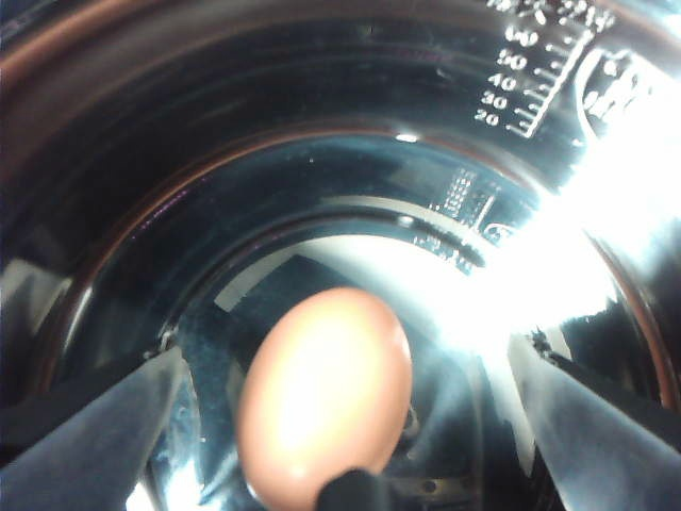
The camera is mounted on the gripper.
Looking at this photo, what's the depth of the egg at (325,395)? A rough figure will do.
Roughly 0.11 m from the viewpoint.
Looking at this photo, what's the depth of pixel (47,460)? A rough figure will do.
Roughly 0.08 m from the viewpoint.
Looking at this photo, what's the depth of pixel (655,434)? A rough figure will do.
Roughly 0.08 m from the viewpoint.
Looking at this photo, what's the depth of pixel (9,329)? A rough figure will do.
Roughly 0.12 m from the viewpoint.
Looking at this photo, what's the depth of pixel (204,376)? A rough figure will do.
Roughly 0.16 m from the viewpoint.
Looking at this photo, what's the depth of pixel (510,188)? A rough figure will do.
Roughly 0.15 m from the viewpoint.
